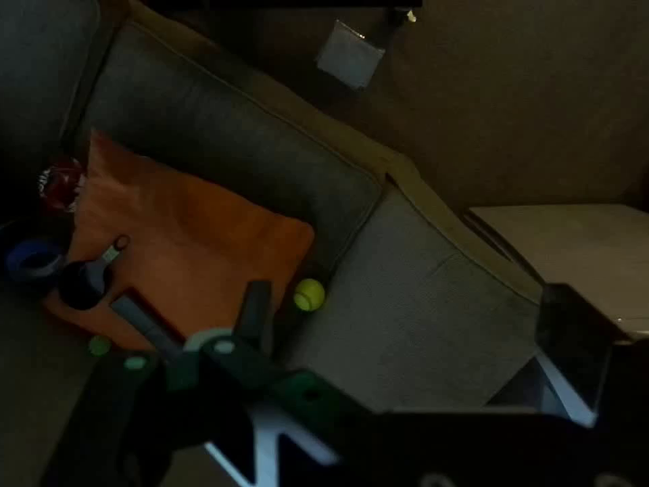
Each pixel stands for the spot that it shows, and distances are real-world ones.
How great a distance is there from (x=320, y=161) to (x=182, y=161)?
10.25 inches

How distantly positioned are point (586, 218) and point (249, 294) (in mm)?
1567

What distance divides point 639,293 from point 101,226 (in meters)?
1.06

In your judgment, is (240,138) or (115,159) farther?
(240,138)

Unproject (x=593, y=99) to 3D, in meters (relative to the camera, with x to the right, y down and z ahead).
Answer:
(0.814, -0.435, 1.530)

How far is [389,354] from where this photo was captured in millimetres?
821

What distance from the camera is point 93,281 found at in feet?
2.66

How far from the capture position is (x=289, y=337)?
1033 millimetres

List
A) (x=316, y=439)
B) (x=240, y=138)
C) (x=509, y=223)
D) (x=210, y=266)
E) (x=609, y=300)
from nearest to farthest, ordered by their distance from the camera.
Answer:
(x=316, y=439) < (x=210, y=266) < (x=240, y=138) < (x=609, y=300) < (x=509, y=223)

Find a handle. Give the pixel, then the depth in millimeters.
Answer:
(112, 251), 781 millimeters

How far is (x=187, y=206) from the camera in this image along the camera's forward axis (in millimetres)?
837

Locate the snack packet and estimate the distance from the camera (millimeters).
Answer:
(62, 184), 869 millimeters

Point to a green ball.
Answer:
[99, 345]

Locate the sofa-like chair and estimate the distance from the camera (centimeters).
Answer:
(239, 128), 90.4 centimeters

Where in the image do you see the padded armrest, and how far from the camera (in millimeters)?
(415,270), 826 millimeters

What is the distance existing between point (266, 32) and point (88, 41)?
69.1 centimetres

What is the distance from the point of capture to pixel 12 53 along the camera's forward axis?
2.723ft

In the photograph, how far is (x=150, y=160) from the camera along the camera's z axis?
0.85m

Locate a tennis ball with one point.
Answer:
[309, 294]

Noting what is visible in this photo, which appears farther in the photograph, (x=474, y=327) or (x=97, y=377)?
(x=474, y=327)

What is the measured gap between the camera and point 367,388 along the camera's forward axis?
2.722 ft

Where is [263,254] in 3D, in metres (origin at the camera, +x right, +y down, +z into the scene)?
(-0.107, 0.020, 0.872)

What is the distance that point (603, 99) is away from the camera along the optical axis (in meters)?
1.53
